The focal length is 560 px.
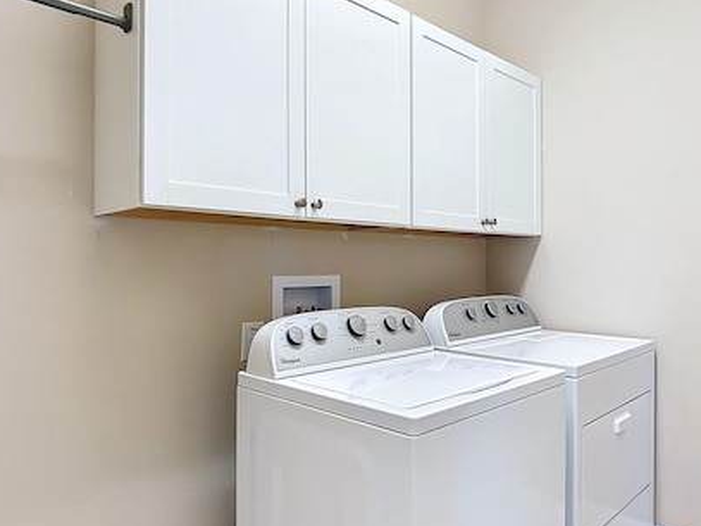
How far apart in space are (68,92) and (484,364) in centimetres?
130

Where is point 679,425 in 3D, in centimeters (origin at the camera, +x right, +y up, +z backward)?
(123, -61, -195)

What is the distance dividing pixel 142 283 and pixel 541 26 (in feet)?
6.43

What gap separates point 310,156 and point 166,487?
0.99 metres

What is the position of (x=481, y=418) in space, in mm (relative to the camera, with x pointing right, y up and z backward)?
(292, -342, -1203)

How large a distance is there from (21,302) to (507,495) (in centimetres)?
120

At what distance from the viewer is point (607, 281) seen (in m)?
2.17

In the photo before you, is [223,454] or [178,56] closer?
[178,56]

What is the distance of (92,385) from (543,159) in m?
1.91

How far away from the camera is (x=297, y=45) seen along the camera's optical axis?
4.98 feet

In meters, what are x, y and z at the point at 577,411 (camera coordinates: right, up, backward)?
(0.64, -0.42, -1.50)

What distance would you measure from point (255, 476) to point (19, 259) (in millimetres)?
764

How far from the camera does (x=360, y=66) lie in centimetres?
167

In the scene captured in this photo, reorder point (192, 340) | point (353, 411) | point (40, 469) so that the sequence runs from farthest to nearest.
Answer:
point (192, 340), point (40, 469), point (353, 411)

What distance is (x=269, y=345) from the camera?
4.83 ft

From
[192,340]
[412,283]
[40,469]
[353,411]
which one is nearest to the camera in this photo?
[353,411]

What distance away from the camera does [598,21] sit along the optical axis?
2.19m

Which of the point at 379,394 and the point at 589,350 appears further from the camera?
the point at 589,350

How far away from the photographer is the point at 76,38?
57.6 inches

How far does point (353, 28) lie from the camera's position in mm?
1657

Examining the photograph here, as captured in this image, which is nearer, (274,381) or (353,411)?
(353,411)

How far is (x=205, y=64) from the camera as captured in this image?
135 cm

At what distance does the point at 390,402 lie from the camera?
119cm
